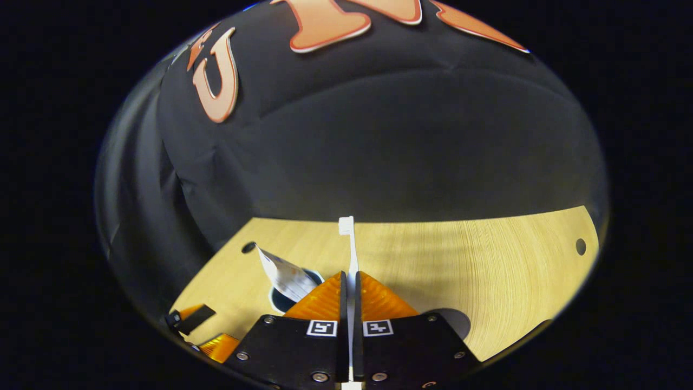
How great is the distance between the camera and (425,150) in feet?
0.74

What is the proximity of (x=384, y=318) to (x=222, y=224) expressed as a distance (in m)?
0.72

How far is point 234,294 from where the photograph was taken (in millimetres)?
280

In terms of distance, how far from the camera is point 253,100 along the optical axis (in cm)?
24.7

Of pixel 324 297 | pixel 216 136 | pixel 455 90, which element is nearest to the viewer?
pixel 324 297

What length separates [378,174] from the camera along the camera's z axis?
285 mm

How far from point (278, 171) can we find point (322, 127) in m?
0.17

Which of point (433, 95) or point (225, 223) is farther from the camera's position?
point (225, 223)

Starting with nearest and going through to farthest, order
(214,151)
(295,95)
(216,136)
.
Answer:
(295,95) → (216,136) → (214,151)

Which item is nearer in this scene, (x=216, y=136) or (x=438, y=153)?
(x=438, y=153)

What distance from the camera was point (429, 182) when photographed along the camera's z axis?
0.850 feet

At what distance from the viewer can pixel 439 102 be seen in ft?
0.54

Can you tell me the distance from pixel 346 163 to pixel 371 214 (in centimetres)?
13.7

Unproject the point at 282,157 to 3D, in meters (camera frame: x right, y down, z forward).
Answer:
(-0.135, -0.099, 0.332)

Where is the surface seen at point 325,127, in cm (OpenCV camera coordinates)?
(-3.5, -13.2, 25.2)

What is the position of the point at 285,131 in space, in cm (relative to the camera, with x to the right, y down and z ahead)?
(-11.5, -14.4, 28.3)

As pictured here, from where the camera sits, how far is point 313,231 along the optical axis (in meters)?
0.43

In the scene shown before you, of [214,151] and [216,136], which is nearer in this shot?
[216,136]

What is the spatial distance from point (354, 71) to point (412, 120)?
11.2 cm

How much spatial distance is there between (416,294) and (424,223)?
0.17 m

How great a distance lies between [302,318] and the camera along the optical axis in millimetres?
68

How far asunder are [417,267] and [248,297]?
351 millimetres

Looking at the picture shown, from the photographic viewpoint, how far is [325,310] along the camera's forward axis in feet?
0.26
